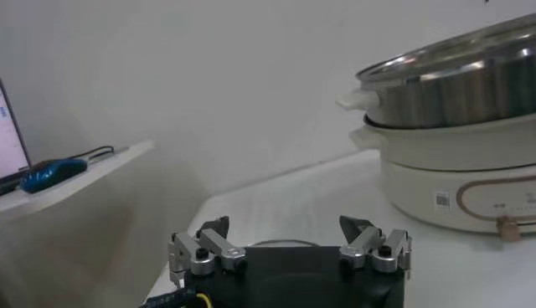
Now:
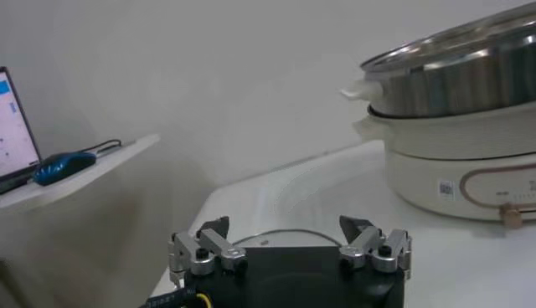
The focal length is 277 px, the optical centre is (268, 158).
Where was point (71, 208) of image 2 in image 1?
[61, 215]
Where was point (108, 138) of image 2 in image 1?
[100, 144]
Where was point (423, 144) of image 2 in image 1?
[419, 155]
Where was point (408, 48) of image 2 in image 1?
[404, 58]
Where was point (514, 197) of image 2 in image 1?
[512, 209]
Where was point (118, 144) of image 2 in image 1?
[111, 150]
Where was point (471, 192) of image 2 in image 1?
[468, 203]
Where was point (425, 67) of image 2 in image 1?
[422, 77]
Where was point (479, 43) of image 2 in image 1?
[475, 55]
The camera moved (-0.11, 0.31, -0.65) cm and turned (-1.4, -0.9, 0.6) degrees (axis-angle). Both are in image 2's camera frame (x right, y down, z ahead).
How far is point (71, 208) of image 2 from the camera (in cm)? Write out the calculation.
Same point in image 1: (61, 215)
Lens distortion: small
Corrected for the turn = (61, 215) rotated by (1.4, 0.9, -0.6) degrees = (69, 209)
Parallax in x = 69 - 71 = -2 px, too small to triangulate
Depth: about 86.3 cm
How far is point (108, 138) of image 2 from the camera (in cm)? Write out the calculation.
Same point in image 1: (100, 144)
Lens distortion: small
Corrected for the turn = (100, 144) rotated by (1.4, 0.9, -0.6) degrees = (105, 139)
Parallax in x = 105 - 108 = -3 px, too small to triangulate
Depth: about 77.9 cm
